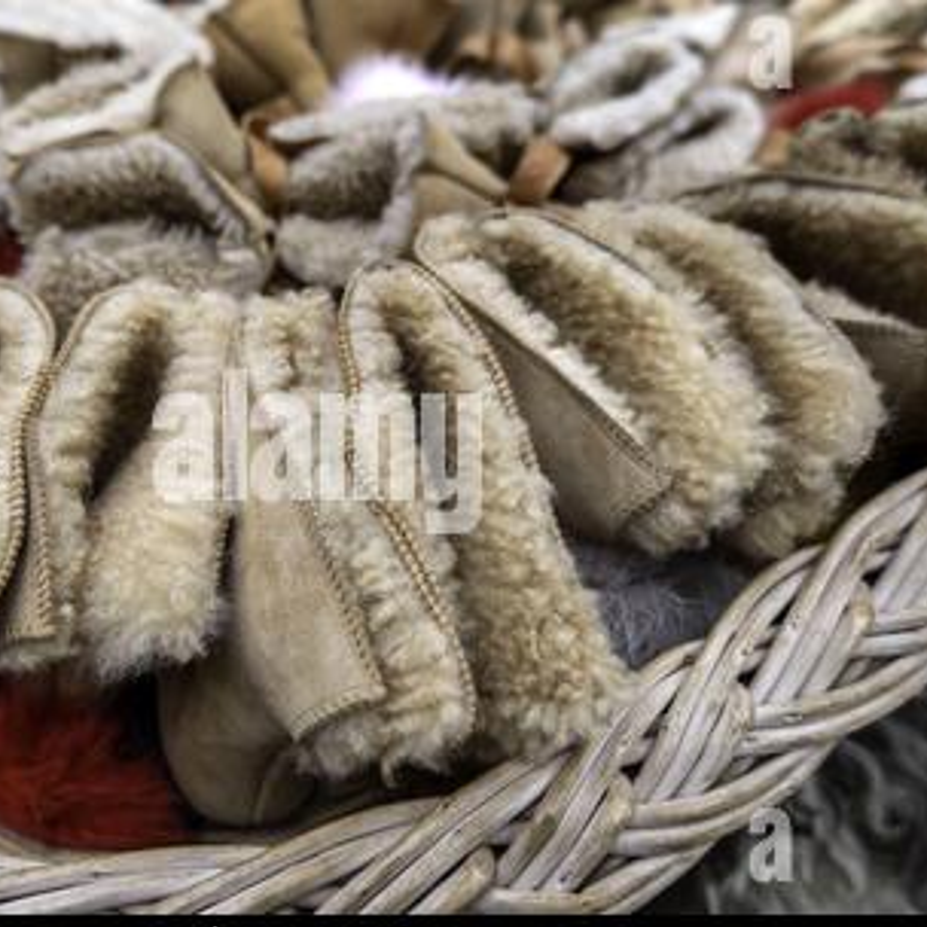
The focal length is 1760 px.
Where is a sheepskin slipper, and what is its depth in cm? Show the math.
Pixel: (318, 611)
Edges: (288, 812), (318, 294)
Span in the image = sqrt((318 - 288)^2 + (812 - 294)^2) = 519 px
Physical span ≈ 15.5 cm
Distance from the camera = focal length * physical span / span in the image = 1760 * 15.5 / 519 = 52.6 cm
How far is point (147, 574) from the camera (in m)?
0.53
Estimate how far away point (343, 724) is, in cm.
51.7
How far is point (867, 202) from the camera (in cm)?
63.2
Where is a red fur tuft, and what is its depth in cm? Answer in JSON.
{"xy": [50, 773], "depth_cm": 57.9}
